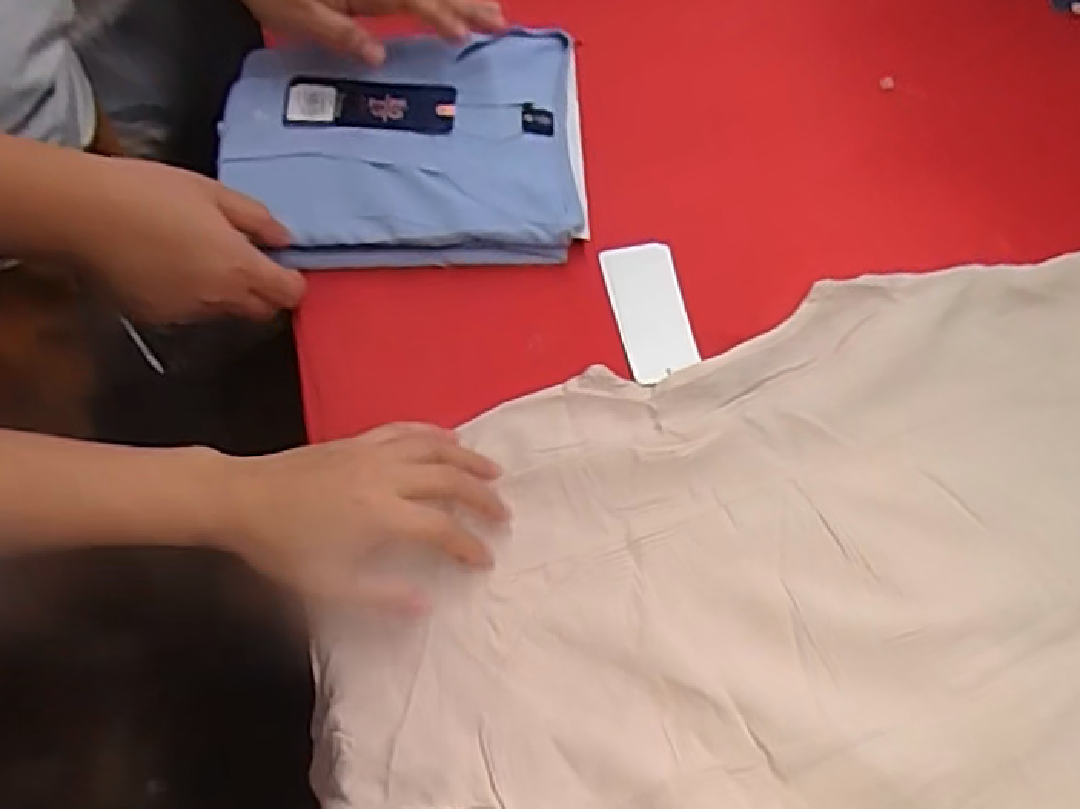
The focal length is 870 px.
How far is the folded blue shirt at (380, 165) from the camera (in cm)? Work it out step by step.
Edges: (216, 167), (582, 143)
Physical size ≈ 27.7 cm
Size in the image = sqrt((582 - 216)^2 + (167 - 143)^2) = 367 px
Distance = focal length * physical size / size in the image = 870 * 27.7 / 367 = 65.7 cm
